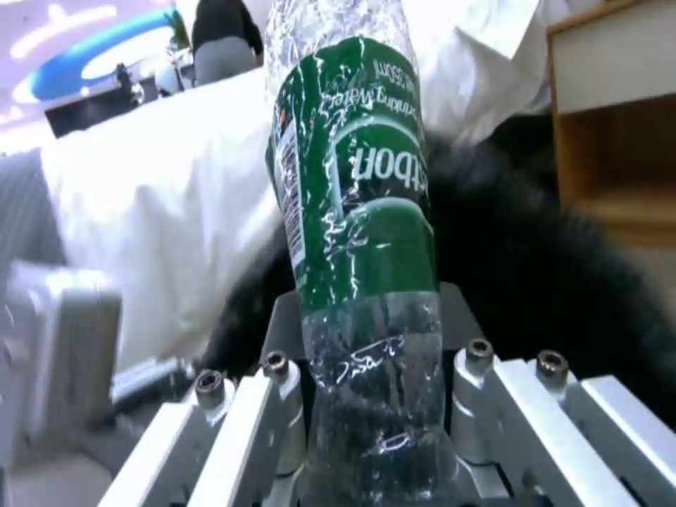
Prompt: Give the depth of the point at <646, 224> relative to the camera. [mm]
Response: About 814mm.

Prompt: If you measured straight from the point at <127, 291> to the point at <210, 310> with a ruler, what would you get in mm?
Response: About 106mm.

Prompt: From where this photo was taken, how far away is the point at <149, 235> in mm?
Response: About 429mm.

